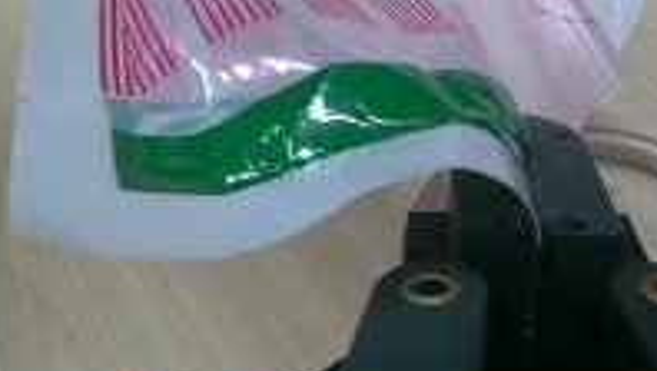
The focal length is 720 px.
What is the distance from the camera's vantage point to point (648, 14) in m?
0.306

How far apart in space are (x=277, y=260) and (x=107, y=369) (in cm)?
6.3

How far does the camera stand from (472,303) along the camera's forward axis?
70 mm

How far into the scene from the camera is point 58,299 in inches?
10.65

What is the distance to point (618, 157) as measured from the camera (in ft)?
0.512

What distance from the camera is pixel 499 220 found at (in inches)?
3.11

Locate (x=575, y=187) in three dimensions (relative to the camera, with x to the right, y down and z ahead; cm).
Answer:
(3.0, 0.0, 8.5)

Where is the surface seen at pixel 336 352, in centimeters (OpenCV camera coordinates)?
(0.4, 5.3, 23.7)

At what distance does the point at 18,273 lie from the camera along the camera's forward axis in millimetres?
281

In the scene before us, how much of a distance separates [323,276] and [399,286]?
18.3cm

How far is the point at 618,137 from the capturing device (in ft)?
0.509

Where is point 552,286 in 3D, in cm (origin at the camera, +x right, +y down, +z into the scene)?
(2.4, 1.1, 7.6)

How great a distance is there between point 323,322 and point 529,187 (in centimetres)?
16.7

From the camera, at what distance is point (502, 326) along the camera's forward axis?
7.9 centimetres

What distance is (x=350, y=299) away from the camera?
0.248 m

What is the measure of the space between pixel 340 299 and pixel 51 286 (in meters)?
0.103
